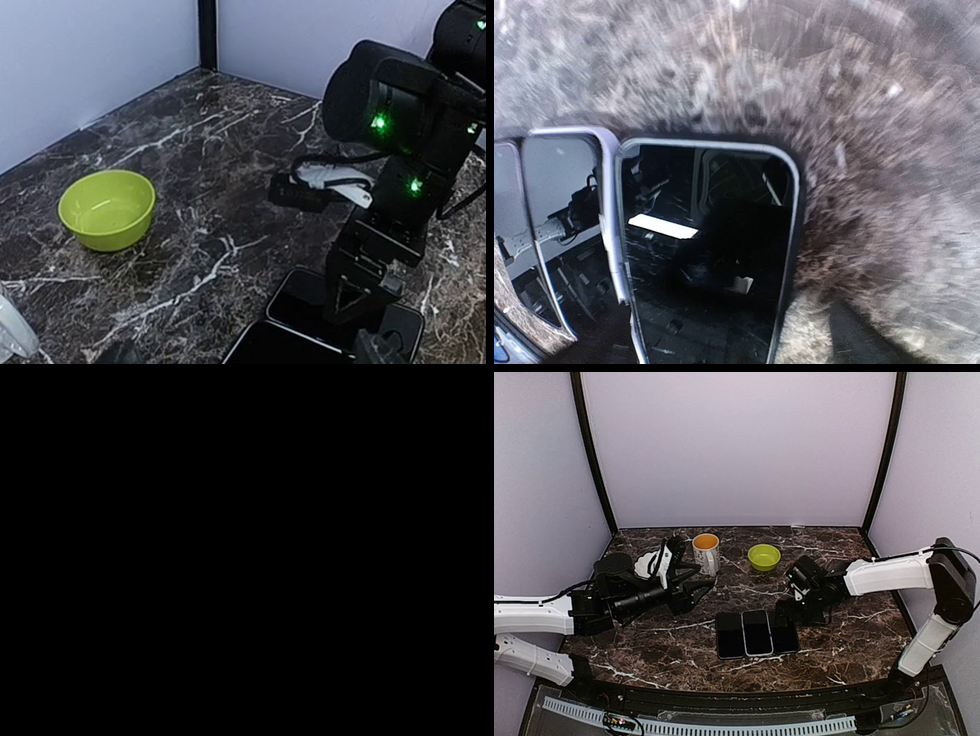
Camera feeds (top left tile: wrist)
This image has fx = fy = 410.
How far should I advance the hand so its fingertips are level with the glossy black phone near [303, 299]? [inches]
8.9
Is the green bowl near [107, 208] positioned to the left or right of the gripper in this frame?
left
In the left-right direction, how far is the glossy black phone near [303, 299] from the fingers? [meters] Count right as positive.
0.060
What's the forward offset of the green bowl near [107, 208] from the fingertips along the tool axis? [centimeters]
35.0
